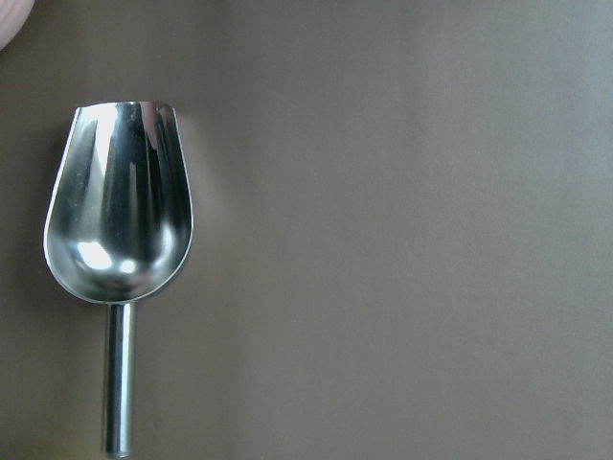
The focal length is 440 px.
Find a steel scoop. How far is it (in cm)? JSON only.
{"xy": [120, 222], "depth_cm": 30.8}
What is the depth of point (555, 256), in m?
0.330
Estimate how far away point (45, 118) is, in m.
0.326
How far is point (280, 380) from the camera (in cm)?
32.8
